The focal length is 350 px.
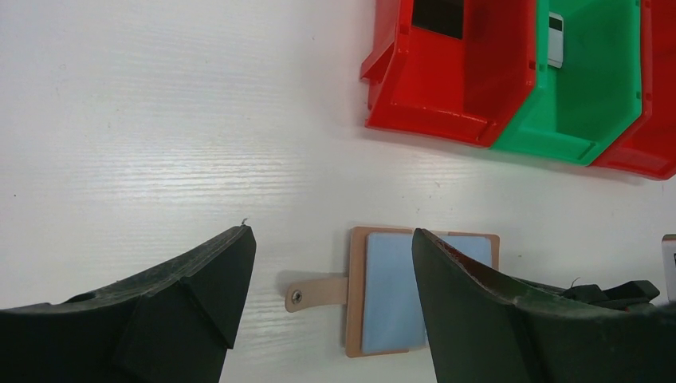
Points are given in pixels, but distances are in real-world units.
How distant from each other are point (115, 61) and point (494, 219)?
0.35 m

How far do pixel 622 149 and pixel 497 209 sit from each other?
133 mm

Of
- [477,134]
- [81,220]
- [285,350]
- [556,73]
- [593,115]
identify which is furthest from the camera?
[556,73]

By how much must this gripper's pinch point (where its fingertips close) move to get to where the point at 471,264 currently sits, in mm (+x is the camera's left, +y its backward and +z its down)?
(-42, 50, 3)

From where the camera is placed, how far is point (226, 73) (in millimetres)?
271

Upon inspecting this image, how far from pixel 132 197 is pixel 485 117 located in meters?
0.29

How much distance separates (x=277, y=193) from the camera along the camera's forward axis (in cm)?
27.6

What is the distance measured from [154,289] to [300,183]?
0.674 feet

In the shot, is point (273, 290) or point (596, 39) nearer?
point (273, 290)

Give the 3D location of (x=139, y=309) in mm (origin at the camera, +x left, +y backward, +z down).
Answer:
(40, -68, 23)

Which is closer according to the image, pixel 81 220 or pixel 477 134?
pixel 81 220

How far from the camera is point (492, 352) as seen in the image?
0.07 meters

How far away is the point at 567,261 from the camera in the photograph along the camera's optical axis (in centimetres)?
36.6

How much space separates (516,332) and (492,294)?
0.02m

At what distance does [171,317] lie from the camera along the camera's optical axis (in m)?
0.08

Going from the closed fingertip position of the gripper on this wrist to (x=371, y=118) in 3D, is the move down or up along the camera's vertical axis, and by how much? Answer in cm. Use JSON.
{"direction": "up", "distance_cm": 7.7}

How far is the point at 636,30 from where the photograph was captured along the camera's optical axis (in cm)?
30.7

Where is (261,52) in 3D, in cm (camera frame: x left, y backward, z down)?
(6.6, -28.0, -11.7)

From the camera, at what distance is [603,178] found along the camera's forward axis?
0.39 m

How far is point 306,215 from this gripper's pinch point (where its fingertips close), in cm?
13.4

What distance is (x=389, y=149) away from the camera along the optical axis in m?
0.31

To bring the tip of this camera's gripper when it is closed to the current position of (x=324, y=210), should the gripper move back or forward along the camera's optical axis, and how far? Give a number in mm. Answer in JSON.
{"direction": "forward", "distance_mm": 137}

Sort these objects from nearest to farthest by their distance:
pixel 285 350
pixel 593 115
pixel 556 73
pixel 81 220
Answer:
1. pixel 81 220
2. pixel 285 350
3. pixel 593 115
4. pixel 556 73

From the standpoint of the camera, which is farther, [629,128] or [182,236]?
[629,128]

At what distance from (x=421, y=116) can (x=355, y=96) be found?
2.51 inches

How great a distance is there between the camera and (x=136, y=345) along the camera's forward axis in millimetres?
67

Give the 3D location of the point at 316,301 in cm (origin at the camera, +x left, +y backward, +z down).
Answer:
(2.1, -27.8, 8.5)
